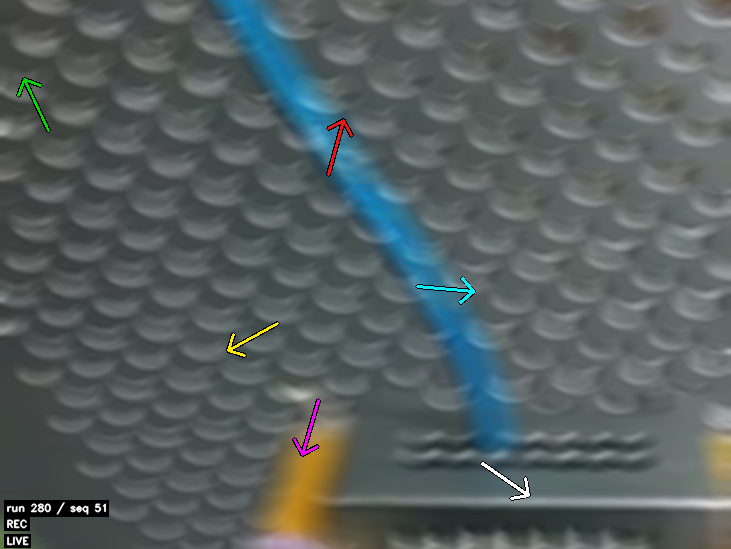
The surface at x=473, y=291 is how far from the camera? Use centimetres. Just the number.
30.9

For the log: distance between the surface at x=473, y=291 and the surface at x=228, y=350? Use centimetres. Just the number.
8.2

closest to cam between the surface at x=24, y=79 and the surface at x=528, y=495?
surface at x=528, y=495

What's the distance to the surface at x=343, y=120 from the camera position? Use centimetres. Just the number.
29.1

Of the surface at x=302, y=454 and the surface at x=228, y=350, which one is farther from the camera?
surface at x=228, y=350

